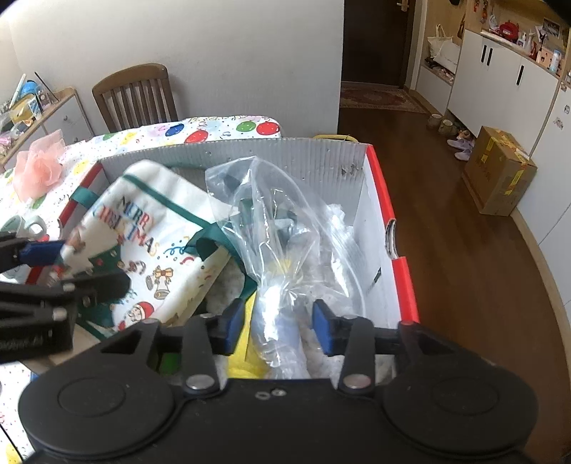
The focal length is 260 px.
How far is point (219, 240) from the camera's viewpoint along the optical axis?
17.1 centimetres

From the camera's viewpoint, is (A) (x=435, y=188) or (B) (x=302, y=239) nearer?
(B) (x=302, y=239)

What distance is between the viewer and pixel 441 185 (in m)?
1.397

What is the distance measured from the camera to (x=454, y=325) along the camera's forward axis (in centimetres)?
88.6

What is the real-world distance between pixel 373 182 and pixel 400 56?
2860 millimetres

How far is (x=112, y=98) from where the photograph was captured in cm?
93.6

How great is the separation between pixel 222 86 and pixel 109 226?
1.065 meters

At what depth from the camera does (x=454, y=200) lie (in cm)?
131.5

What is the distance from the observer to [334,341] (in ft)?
0.298

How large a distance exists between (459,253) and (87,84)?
2003 mm

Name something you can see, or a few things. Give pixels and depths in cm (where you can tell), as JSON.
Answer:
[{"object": "clear plastic bag", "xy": [274, 228]}, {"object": "box", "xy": [378, 171], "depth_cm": 18.3}, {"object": "pink fabric flower", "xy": [35, 167]}]

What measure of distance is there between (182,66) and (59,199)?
0.863 m

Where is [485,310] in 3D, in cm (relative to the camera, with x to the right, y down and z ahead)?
(92.2, 30.1, 90.2)

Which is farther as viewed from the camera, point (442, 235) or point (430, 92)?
point (430, 92)

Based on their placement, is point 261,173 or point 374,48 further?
point 374,48

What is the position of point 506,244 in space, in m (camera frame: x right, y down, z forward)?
(1.280, 0.005, 1.096)

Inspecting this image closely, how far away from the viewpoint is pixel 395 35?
183.0 centimetres

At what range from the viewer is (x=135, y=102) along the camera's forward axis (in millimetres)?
978
